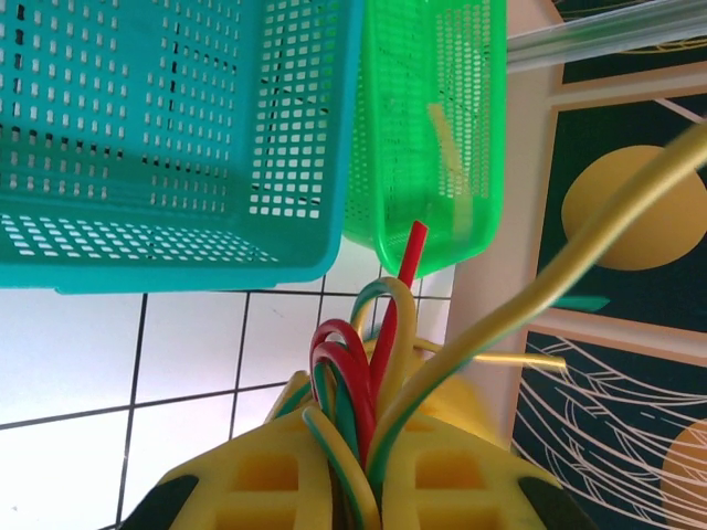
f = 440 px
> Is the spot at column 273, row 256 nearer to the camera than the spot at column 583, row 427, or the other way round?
the spot at column 273, row 256
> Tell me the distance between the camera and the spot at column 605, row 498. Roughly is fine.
605 mm
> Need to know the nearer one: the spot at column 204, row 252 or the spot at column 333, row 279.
the spot at column 204, row 252
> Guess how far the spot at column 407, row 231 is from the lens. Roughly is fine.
577 mm
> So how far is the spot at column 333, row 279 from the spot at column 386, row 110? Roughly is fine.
219 mm
